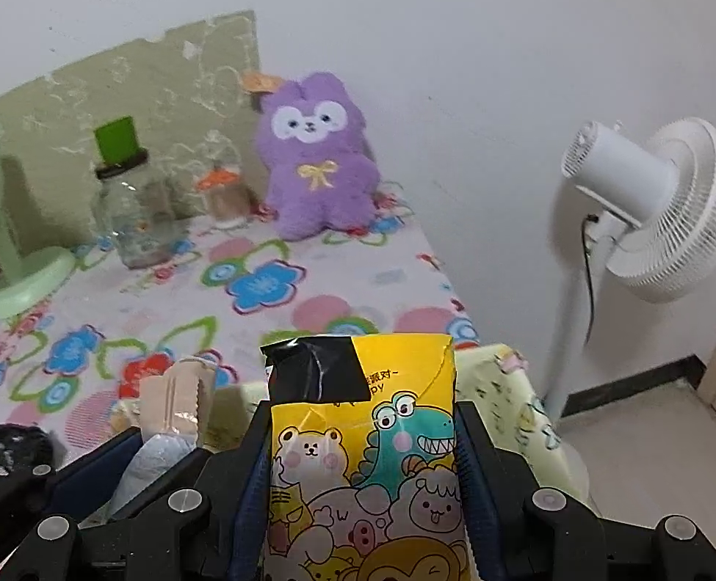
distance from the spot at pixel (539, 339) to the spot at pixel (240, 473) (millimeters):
905
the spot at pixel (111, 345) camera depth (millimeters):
406
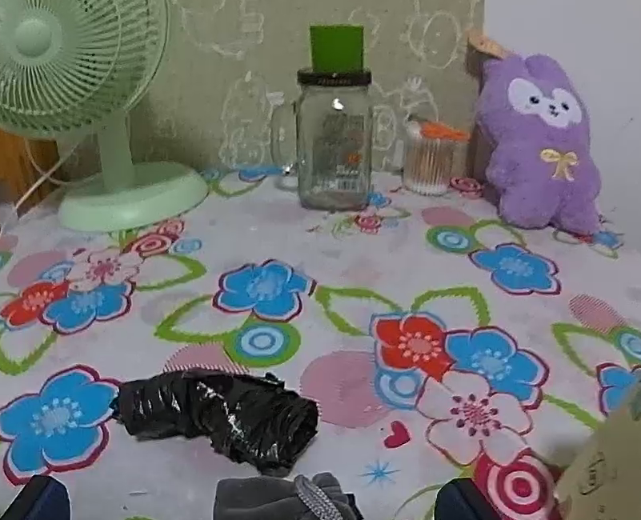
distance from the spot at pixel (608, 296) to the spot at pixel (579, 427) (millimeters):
176
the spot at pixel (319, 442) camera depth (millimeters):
240
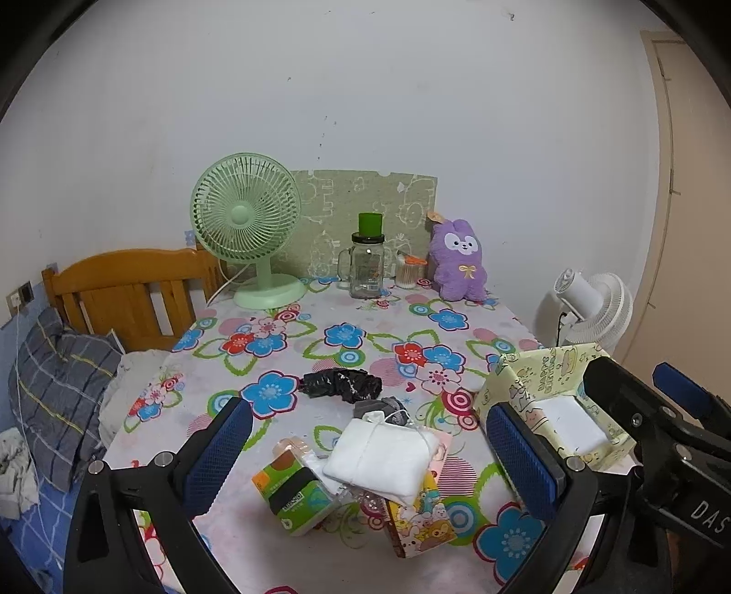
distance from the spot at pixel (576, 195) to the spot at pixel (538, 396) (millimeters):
769
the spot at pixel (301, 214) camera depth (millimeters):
665
